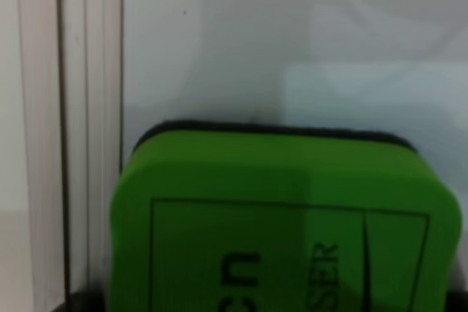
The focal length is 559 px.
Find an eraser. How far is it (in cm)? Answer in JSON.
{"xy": [283, 254], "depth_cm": 9.8}
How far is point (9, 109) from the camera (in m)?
0.11
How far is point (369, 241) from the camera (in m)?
0.10
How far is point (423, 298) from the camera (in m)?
0.10
